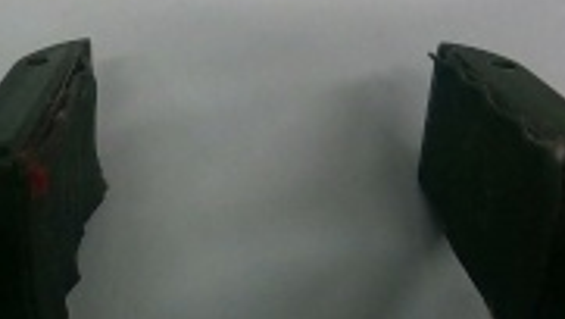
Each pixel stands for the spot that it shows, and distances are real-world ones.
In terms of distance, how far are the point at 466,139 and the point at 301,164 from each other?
36 millimetres

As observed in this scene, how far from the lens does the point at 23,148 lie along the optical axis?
0.07 metres

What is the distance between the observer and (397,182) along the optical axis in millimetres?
106

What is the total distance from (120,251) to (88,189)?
0.50 inches

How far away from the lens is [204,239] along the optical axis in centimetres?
10.7

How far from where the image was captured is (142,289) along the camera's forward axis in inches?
3.98

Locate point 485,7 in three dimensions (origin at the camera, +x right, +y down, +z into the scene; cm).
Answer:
(3.7, -2.8, 12.7)

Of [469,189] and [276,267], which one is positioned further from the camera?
[276,267]

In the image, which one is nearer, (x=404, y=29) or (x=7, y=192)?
(x=7, y=192)

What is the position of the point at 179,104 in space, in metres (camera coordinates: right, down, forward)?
(-0.018, -0.009, 0.113)

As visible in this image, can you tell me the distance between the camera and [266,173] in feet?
0.37

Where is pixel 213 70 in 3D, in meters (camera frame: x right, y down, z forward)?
(-0.012, -0.016, 0.117)

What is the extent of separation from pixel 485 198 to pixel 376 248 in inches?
0.99

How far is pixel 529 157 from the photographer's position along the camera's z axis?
0.230 ft

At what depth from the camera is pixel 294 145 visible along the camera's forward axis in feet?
0.37

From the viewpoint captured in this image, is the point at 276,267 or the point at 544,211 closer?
the point at 544,211

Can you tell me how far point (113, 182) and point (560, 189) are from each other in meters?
0.06

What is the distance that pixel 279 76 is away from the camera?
11.8 centimetres

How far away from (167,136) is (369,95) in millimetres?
33

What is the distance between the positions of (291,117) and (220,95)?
1.3 cm

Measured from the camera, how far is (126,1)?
12.0 cm
